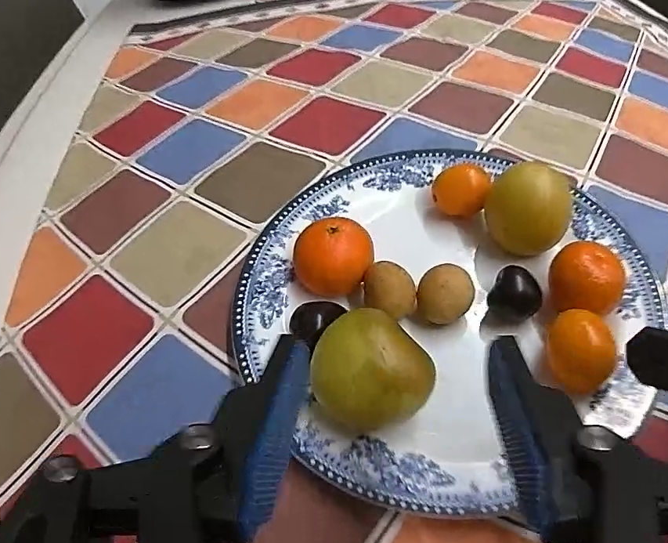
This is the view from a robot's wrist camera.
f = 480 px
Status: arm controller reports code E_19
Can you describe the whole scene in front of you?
I see a white plate with a blue decorated rim, holding greenish-yellow fruit, orange fruit, small brown round ones and dark ones. It rests on a surface patterned with red, blue, orange, brown and beige diamonds. The dark fingers of my gripper are visible at the bottom of the view.
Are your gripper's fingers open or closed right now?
They are open.
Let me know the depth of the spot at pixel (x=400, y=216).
Roughly 27.5cm.
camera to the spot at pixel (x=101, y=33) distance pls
Roughly 57.5cm.
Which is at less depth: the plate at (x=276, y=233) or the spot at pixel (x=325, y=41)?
The plate at (x=276, y=233).
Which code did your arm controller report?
It reported code E_19.
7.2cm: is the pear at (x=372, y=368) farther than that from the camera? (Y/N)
Y.
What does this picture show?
A blue-and-white patterned plate holding assorted fruit sits on a colourful checked surface, with my gripper's fingers reaching over its near edge.
